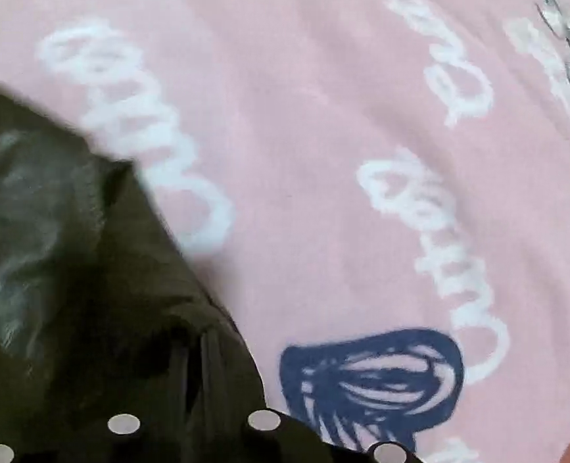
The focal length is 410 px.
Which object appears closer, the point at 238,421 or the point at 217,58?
the point at 238,421

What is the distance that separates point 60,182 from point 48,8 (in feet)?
0.475

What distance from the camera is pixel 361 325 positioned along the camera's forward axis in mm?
247

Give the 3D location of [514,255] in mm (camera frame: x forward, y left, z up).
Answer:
(293, -190, -18)

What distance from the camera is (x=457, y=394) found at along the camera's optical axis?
10.32 inches

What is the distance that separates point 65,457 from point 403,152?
0.264 meters

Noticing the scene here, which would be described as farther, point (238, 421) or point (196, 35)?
point (196, 35)

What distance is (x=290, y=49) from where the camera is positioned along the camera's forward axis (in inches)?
10.23

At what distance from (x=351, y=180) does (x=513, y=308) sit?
0.176 meters

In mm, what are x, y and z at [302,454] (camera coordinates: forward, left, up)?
(73, -5, -44)

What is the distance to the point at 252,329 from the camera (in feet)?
0.755

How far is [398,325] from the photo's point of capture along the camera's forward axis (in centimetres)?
25.4

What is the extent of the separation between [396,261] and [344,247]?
0.127 feet

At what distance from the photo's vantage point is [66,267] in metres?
0.191

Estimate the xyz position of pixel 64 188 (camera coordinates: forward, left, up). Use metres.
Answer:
(0.200, 0.121, 0.025)

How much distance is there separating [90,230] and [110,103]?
0.086 meters

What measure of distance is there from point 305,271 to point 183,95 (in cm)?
13.2

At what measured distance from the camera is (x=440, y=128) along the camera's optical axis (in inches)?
11.17

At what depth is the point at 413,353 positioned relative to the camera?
25.4 cm

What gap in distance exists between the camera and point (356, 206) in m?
0.256

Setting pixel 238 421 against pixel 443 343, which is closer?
pixel 238 421
